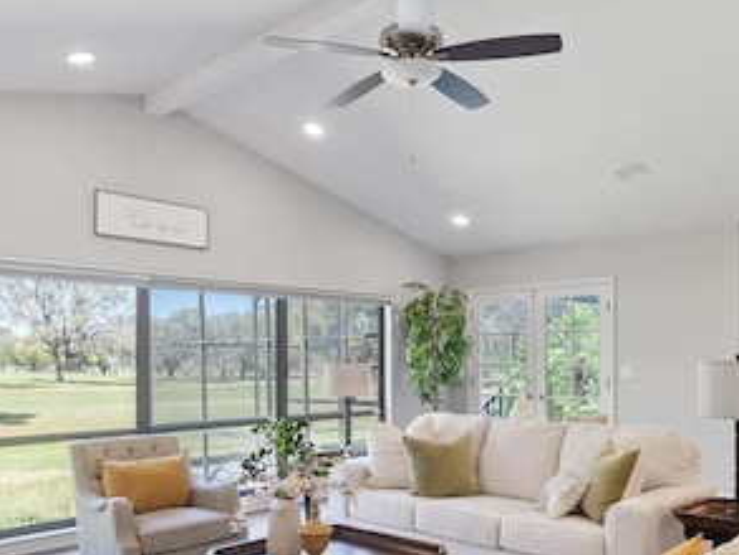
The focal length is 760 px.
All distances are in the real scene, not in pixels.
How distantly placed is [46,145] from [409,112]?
2.55 metres

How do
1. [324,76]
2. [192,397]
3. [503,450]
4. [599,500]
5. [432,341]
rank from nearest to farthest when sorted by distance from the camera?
[599,500]
[503,450]
[324,76]
[192,397]
[432,341]

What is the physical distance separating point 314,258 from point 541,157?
2260 mm

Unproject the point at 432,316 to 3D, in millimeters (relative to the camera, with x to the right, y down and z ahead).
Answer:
(661, 422, 7807)

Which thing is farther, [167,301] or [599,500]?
[167,301]

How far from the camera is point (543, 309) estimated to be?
7.70 meters

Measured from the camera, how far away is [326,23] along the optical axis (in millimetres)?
4191

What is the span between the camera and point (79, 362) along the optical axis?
5839 millimetres

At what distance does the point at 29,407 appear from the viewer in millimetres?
5561

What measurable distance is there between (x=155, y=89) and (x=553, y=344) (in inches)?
173

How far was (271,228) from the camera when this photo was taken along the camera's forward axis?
674cm

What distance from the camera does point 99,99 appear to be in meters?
5.70

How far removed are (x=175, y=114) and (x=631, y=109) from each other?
3418mm

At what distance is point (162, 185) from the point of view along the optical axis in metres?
6.01

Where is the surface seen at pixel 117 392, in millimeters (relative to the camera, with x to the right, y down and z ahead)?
(-1976, 918, 5980)

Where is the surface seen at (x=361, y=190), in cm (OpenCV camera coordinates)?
(-6, -77, 712)

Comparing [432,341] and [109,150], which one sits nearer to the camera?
[109,150]

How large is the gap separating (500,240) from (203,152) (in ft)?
10.1

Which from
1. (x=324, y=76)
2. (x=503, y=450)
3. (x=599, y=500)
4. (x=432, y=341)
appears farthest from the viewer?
(x=432, y=341)

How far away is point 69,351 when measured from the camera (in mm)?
5816

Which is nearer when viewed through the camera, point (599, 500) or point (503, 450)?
point (599, 500)

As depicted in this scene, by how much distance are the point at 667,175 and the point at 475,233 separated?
2199 millimetres

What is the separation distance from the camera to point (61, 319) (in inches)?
229
